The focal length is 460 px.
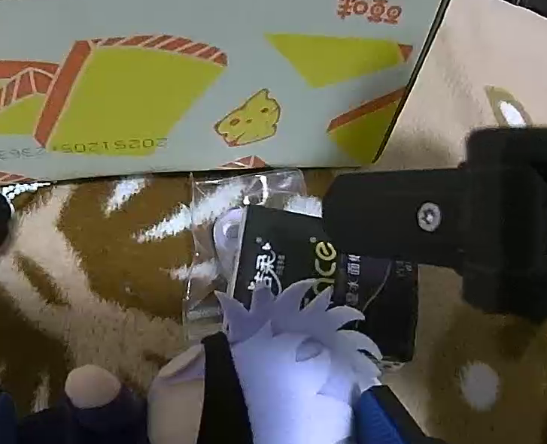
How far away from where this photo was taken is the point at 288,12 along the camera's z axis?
137 millimetres

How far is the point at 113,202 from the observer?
0.18 meters

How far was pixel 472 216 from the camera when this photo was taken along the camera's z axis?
2.69 inches

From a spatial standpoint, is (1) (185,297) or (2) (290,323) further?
(1) (185,297)

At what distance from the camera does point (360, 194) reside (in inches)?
4.02

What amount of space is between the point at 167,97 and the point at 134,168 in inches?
1.53

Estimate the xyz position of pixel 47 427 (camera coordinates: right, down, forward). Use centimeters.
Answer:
(-6.0, 5.6, 10.7)

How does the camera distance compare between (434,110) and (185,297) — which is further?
(434,110)

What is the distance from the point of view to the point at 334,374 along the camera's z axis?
0.366ft

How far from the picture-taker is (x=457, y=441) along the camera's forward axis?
0.518 feet

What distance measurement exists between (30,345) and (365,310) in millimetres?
115

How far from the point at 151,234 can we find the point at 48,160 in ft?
0.17

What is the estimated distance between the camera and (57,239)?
0.543 ft

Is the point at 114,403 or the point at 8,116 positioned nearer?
the point at 114,403

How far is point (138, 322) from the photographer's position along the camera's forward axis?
0.519 ft

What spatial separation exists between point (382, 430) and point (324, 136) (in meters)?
0.12

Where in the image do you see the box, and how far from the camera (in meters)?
(116, 61), 0.137 meters

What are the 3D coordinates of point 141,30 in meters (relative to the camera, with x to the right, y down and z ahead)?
(-0.038, -0.060, 0.130)

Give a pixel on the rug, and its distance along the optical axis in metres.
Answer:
[530,391], 0.175 metres
